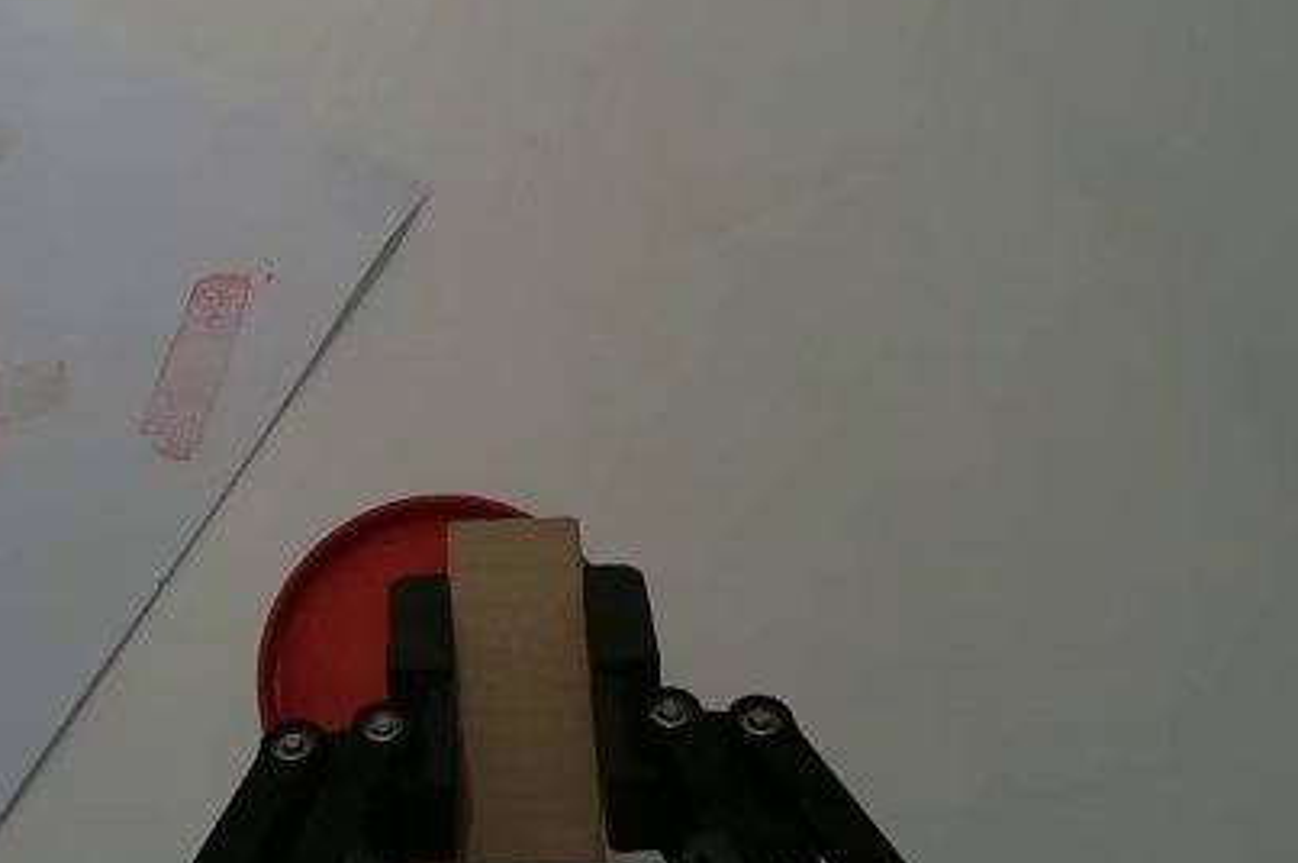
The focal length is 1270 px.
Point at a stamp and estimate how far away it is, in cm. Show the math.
Location: (516, 687)
Edge pixels: (459, 696), (591, 691)
Apparent span = √((591 − 459)² + (696 − 691)²) = 132 px
Physical span ≈ 1.6 cm
Distance = focal length × physical span ÷ apparent span = 1270 × 1.6 ÷ 132 = 15.4 cm
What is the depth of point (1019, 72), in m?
0.309
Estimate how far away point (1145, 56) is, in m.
0.312
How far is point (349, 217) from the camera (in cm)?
28.5
